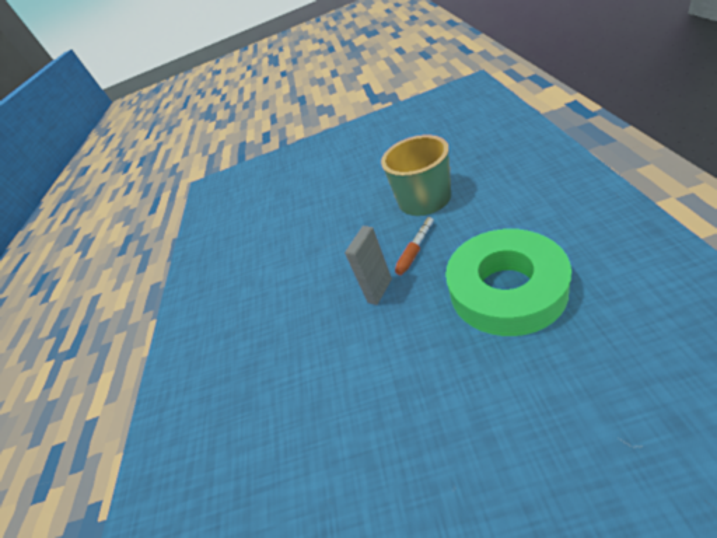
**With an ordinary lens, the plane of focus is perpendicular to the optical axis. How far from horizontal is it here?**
Roughly 47°.

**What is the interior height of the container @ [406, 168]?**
Roughly 41 millimetres.

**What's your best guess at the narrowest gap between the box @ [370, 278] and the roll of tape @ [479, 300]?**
Roughly 43 millimetres.

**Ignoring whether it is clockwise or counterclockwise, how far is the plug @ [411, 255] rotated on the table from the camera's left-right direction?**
Roughly 59°.

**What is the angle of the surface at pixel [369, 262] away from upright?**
Roughly 0°.

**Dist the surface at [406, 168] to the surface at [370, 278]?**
Roughly 126 millimetres.

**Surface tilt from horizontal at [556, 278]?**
Roughly 0°.

